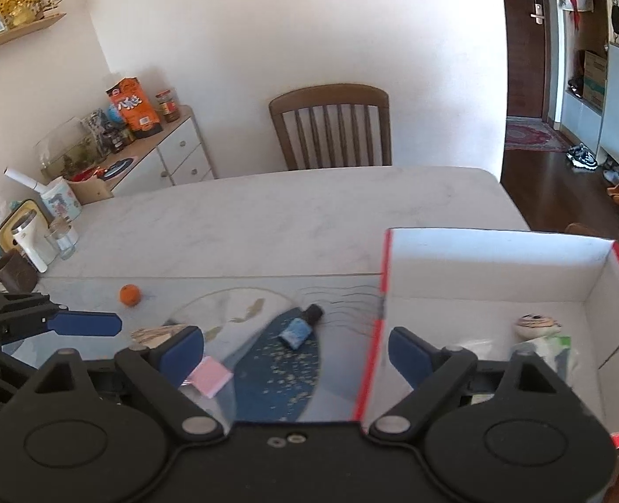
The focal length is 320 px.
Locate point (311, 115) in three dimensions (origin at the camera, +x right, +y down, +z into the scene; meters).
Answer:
(0.009, -0.525, 1.191)

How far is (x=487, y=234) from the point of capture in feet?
0.99

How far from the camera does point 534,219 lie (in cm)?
151.6

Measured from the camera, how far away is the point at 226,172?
4.808 ft

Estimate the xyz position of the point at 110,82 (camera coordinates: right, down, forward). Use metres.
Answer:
(-0.900, -0.779, 1.148)

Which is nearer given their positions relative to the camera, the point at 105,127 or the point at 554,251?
the point at 554,251

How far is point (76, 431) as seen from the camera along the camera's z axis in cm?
4.2

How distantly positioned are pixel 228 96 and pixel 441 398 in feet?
4.49

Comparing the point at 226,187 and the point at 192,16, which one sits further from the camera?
the point at 192,16

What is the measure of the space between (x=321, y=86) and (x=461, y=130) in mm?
581

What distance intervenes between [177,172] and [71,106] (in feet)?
1.82

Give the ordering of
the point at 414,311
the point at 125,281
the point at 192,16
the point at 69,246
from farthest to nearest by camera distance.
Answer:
the point at 192,16
the point at 69,246
the point at 125,281
the point at 414,311

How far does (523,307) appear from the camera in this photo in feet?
1.11

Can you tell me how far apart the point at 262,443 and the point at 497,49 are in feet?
4.41

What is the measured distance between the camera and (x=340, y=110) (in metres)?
1.15

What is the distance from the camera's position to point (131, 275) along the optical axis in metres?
0.54

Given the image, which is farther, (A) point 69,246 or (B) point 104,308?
(A) point 69,246

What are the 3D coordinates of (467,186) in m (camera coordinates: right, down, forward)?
(0.291, -0.119, 0.544)

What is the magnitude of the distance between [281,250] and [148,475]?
0.47m

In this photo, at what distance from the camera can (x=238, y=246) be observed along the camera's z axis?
0.54 metres

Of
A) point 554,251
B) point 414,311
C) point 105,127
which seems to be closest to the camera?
point 554,251

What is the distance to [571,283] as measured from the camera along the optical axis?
30.4 centimetres

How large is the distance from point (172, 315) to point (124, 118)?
3.484 ft
